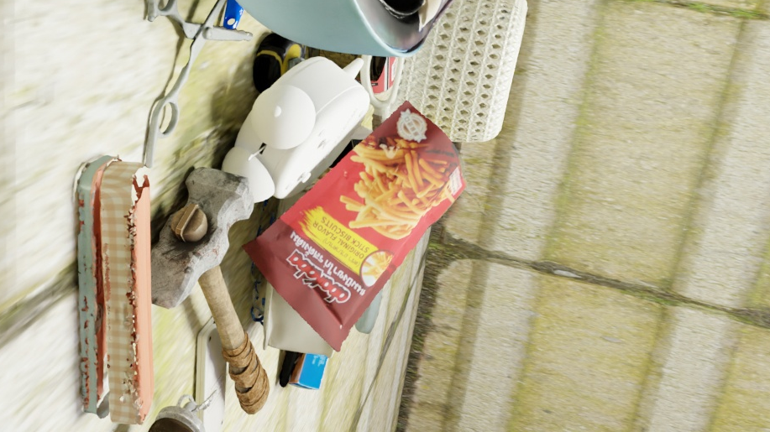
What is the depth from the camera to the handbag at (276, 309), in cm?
82.7
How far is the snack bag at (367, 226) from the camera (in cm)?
71.3
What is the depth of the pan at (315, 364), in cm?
95.4
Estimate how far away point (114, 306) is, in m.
0.455
